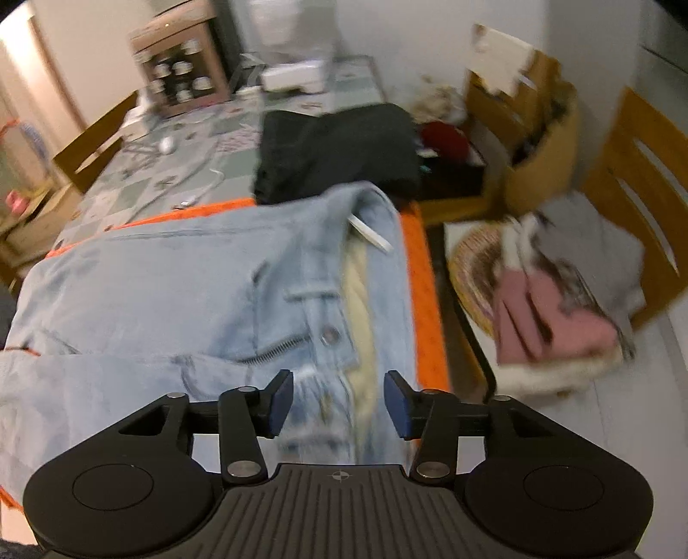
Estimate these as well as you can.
- shallower of the point at column 331, row 121 and the orange mat located at column 424, row 296: the orange mat located at column 424, row 296
- camera distance the point at column 492, row 92 minus the point at column 306, row 299: 44.5 cm
- which nearer the point at column 177, row 436 vs the wicker basket located at column 468, row 275: the point at column 177, row 436
